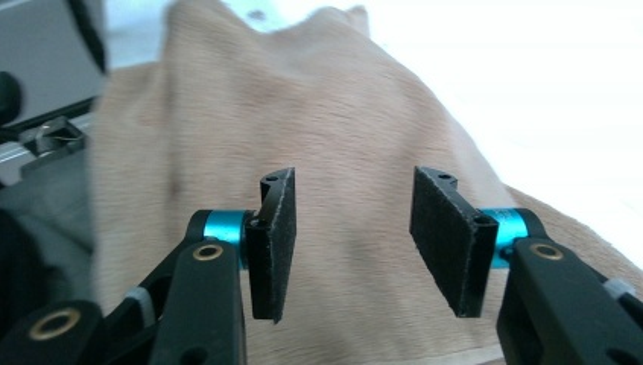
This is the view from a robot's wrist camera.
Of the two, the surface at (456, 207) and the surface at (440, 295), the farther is the surface at (440, 295).
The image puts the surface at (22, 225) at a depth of 0.334m.
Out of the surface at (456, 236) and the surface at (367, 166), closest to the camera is the surface at (456, 236).
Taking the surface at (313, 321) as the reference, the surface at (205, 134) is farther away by 0.039m.
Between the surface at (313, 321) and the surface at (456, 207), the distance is 0.124m.
